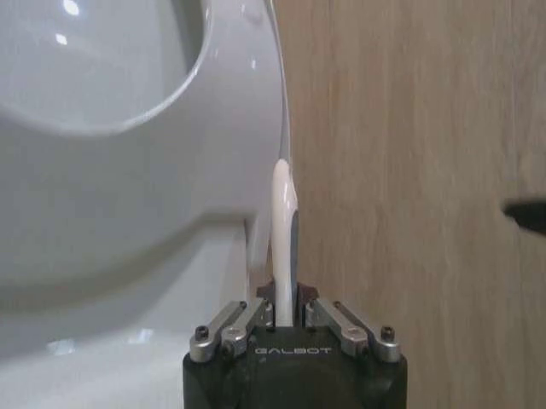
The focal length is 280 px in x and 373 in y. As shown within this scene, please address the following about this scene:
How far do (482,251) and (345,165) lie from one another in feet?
0.812

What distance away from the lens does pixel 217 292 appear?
275 mm

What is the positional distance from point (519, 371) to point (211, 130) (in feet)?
1.515

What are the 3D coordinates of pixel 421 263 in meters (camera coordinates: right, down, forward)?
(0.241, 0.067, 0.458)

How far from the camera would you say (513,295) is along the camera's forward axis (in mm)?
380

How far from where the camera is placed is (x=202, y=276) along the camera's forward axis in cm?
26.4

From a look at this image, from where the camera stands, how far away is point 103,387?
0.194 meters

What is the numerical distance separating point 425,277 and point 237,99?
1.243 feet

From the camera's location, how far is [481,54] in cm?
41.0

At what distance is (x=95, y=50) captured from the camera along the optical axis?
22.7 centimetres

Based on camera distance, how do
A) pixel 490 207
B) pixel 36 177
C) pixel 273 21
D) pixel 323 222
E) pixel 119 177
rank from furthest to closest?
1. pixel 323 222
2. pixel 490 207
3. pixel 273 21
4. pixel 119 177
5. pixel 36 177

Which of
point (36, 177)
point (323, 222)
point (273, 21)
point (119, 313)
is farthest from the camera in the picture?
point (323, 222)

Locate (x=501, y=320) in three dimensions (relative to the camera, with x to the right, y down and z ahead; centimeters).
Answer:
(31.6, 11.7, 38.8)

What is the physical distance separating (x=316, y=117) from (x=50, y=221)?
1.667ft

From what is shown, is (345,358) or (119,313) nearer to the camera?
(345,358)

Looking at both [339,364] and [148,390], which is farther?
[148,390]

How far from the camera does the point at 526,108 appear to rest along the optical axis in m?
0.376

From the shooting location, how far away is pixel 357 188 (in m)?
0.535

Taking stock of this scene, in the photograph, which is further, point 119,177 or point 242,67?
point 242,67

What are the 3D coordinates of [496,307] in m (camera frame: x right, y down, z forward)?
(0.312, 0.104, 0.392)

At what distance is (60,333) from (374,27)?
56.9cm

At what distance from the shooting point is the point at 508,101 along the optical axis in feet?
1.276

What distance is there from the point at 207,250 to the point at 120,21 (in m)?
0.172
